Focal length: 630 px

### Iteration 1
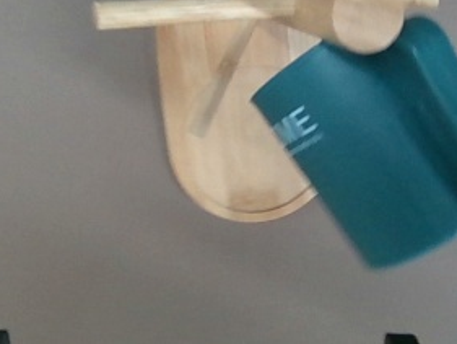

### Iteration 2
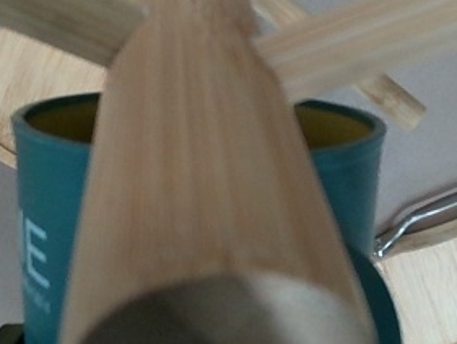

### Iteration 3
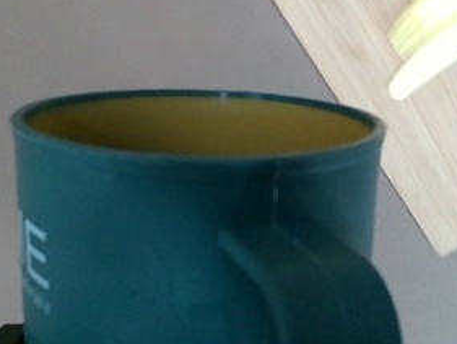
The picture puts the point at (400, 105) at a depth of 429 mm.
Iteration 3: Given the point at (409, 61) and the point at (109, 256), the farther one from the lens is the point at (409, 61).
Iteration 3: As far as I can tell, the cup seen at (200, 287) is 104 mm from the camera.
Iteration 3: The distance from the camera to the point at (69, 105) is 156 mm.
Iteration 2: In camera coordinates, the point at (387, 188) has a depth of 404 mm.
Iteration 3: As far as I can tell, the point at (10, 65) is 391 mm from the camera.
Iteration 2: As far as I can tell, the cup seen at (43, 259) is 113 mm from the camera.
